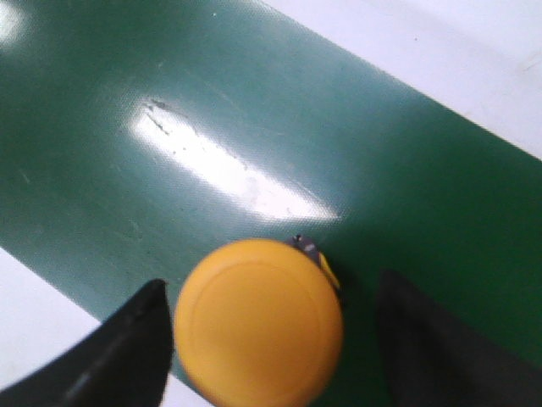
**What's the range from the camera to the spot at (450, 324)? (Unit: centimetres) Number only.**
8.7

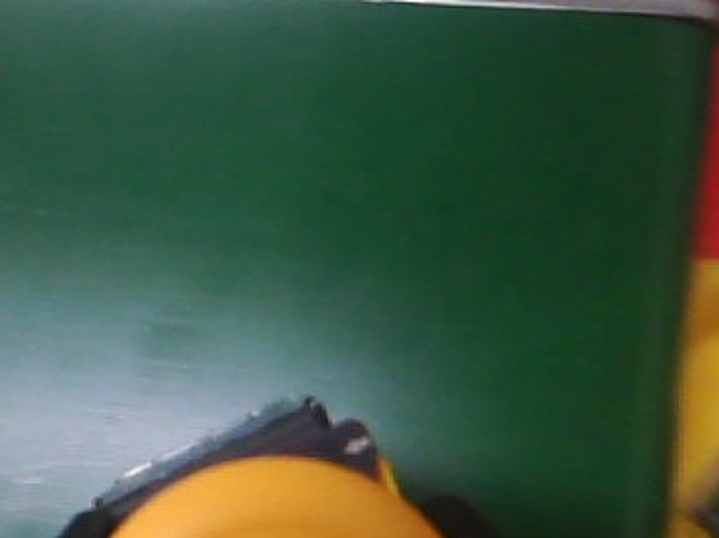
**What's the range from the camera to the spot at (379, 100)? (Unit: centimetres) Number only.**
23.5

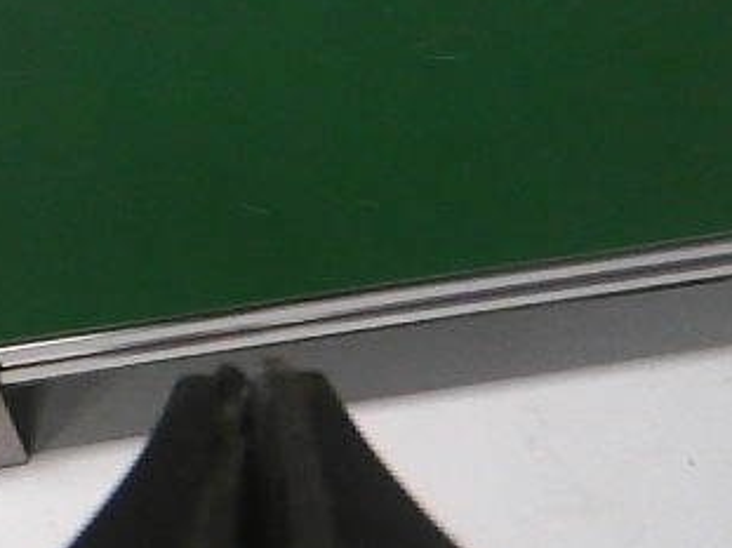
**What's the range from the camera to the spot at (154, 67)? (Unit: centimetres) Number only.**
35.7

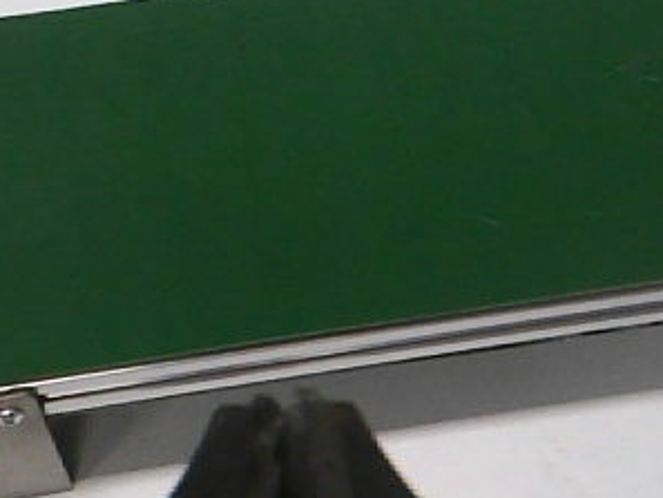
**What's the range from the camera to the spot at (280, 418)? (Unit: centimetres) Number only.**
11.6

